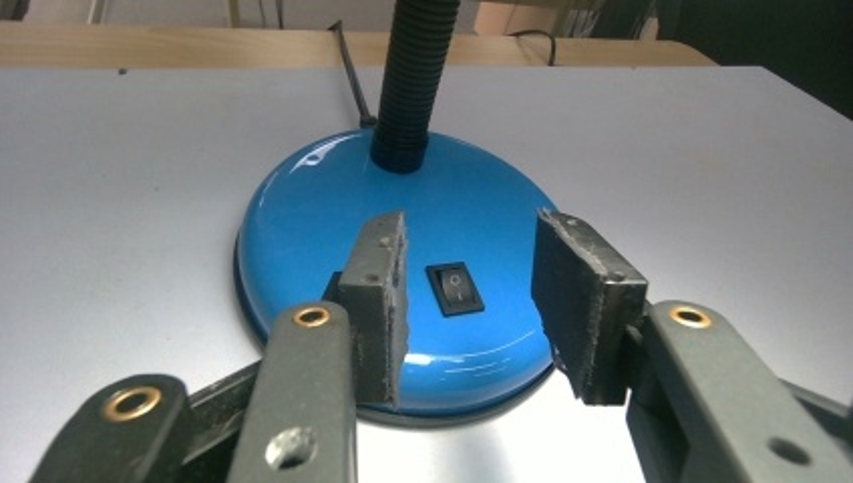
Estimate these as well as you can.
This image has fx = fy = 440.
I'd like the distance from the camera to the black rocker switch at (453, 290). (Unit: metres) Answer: 0.151 m or so.
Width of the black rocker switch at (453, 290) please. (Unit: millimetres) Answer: About 15 mm, judging by the image.
